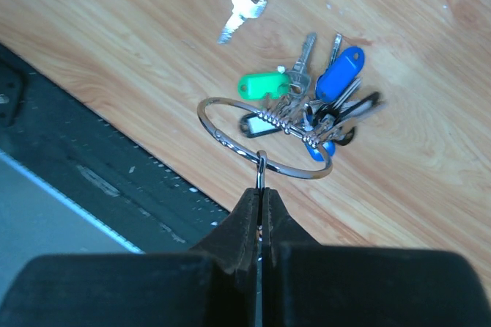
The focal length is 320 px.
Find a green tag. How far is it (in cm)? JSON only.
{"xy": [257, 84], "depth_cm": 26.3}
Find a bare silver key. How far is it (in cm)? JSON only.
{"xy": [248, 0], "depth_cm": 24.9}
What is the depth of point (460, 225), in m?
0.285
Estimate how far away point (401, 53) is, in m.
0.242
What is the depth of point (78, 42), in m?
0.298
